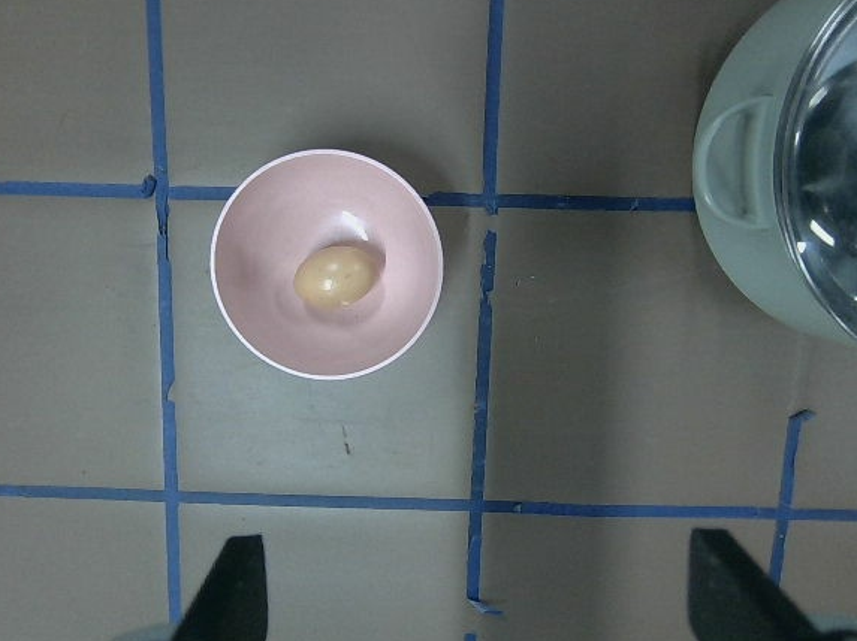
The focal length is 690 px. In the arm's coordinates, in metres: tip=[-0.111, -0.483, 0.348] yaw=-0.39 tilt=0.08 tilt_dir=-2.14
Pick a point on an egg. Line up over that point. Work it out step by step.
Egg: at (338, 277)
Going straight down, the gripper lands at: (442, 291)
Error right in the image ≈ -0.071 m
Error up in the image ≈ 0.017 m
Image right, in the arm's axes = (cos(yaw), sin(yaw)) = (cos(-0.39), sin(-0.39)) = (0.925, -0.380)
Image up, in the arm's axes = (-sin(yaw), cos(yaw)) = (0.380, 0.925)
Move = error right * image right + error up * image up = -0.071 * (0.925, -0.380) + 0.017 * (0.380, 0.925) = (-0.059, 0.043) m
New position = tip + move = (-0.111, -0.483) + (-0.059, 0.043) = (-0.170, -0.440) m
Distance to move = sqrt((-0.059)^2 + 0.043^2) = 0.073 m
Lined up already (within 0.02 m)? 0.073 >= 0.02, so no
